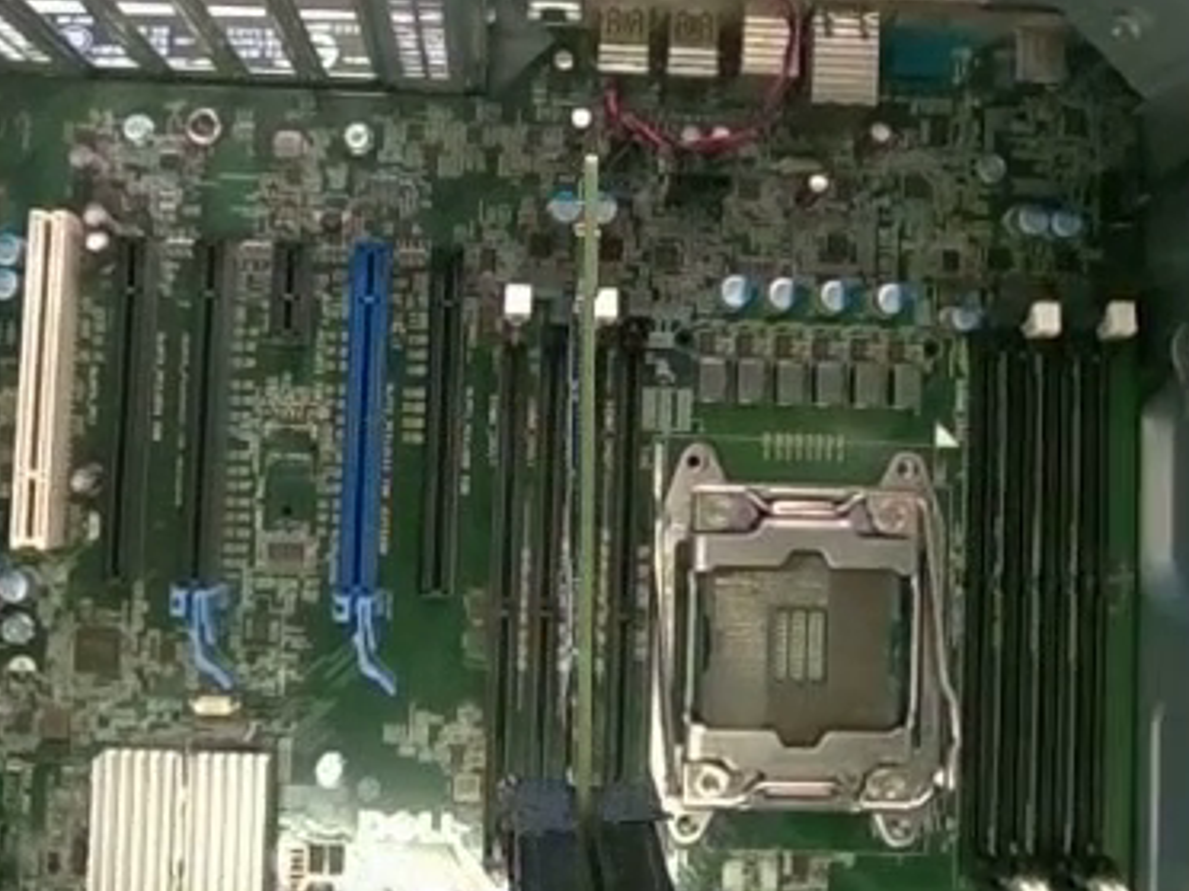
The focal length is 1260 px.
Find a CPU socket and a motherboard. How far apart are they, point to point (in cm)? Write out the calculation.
CPU socket: pixel (800, 633), depth ≈ 32.7 cm
Motherboard: pixel (417, 451), depth ≈ 32.9 cm
Difference across the image ≈ 11.1 cm
Depth difference = 32.9 - 32.7 = 0.2 cm
Straight-line distance = √(difference across the image² + depth difference²) = √(11.1² + 0.2²) = 11.1 cm
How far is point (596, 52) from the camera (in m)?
0.332
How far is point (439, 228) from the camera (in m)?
0.334
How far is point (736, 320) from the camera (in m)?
0.334
